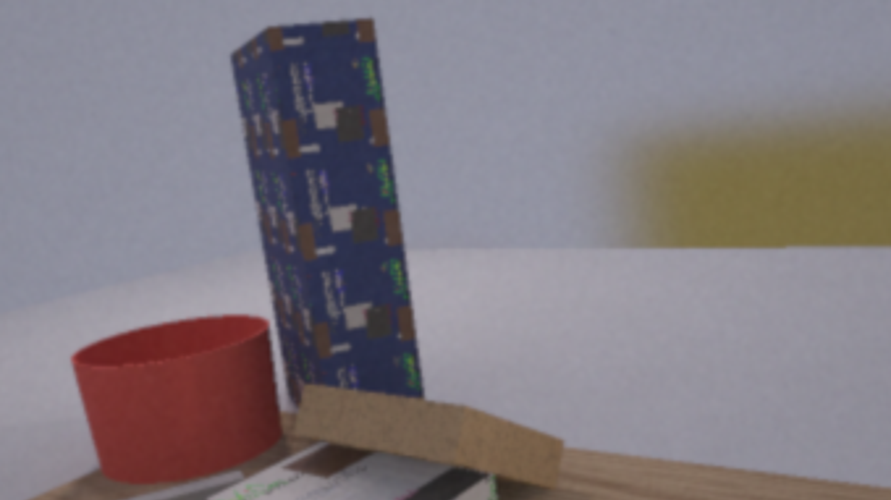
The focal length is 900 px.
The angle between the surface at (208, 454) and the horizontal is 87°.
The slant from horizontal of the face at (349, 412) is 59°.
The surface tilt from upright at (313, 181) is 0°.
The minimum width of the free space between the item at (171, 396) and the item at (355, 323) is 12 millimeters.
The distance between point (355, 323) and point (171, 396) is 97 millimeters.
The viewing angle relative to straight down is 81°.
